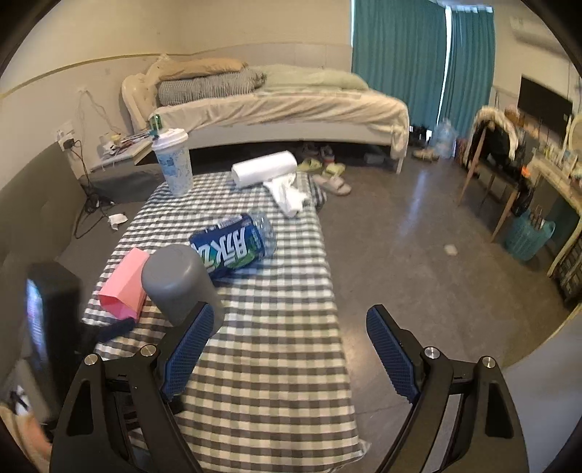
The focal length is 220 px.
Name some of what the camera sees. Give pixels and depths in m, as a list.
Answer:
- paper roll (263, 169): 0.471 m
- blue-labelled bottle (232, 247): 0.278 m
- lidded drink cup (172, 160): 0.410 m
- white cloth (288, 194): 0.410 m

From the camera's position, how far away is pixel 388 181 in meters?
1.561

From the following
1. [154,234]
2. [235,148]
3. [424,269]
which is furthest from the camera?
[235,148]

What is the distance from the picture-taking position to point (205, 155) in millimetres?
1790

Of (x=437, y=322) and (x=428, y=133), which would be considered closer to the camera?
(x=437, y=322)

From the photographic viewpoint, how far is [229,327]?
0.828ft

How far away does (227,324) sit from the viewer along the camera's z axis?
0.255m

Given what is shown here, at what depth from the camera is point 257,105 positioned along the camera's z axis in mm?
1318

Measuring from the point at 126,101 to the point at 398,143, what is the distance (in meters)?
2.070

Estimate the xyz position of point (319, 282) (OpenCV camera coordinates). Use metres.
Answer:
(0.039, 0.051, 0.300)

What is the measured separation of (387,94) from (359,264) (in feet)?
9.450

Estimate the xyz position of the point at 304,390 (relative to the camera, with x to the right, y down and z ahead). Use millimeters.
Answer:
(14, 152, 197)

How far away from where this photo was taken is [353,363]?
2.189 ft

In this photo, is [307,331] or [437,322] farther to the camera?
[437,322]

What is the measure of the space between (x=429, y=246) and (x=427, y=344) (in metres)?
0.579

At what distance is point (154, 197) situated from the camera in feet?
1.540

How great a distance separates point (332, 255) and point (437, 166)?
1.848 m

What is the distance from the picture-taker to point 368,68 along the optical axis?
7.246ft
